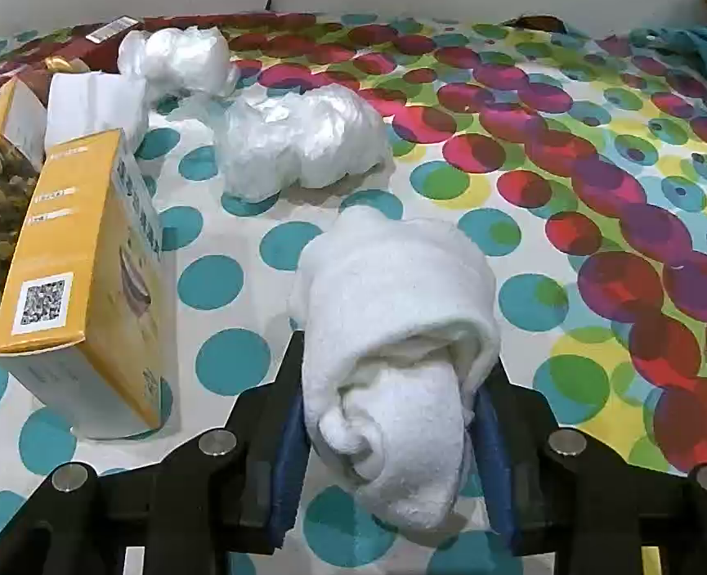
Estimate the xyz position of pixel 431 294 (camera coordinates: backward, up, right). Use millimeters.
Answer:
(-93, -1, 14)

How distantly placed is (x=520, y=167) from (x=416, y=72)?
0.092 meters

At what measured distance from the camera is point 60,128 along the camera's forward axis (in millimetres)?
182

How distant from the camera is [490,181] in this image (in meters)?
0.201

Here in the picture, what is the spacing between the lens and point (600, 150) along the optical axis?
21.1 centimetres

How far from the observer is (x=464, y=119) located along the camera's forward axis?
0.229m

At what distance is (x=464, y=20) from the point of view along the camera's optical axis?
0.307 metres

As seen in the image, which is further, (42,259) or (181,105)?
(181,105)

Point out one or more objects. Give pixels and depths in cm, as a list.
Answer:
- yellow carton [83,285]: 11.3 cm

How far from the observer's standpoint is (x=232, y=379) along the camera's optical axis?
153 millimetres

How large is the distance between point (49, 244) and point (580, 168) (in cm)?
20.9

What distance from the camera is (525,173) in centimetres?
20.4

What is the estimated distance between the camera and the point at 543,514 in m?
0.066

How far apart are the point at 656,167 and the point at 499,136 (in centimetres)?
7.9

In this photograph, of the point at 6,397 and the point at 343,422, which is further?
the point at 6,397

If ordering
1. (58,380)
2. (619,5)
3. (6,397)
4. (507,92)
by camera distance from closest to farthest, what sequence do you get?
(58,380), (6,397), (507,92), (619,5)

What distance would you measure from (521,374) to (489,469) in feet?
0.232

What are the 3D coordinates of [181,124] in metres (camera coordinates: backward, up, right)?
(-0.238, 0.081, -0.090)
